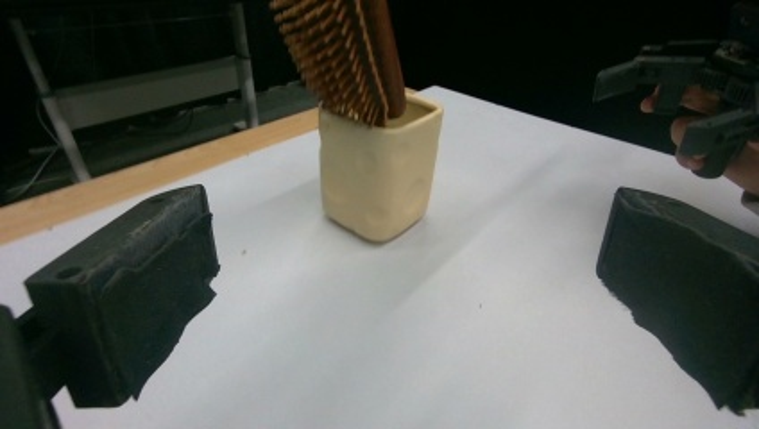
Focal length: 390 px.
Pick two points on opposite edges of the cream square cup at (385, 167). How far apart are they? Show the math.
Real span: about 9.6 cm
Opposite edges: (321, 167), (434, 167)
Apparent span = 434 - 321 = 113 px
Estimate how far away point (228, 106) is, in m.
2.205
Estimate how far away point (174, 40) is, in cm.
167.1
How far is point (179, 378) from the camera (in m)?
0.233
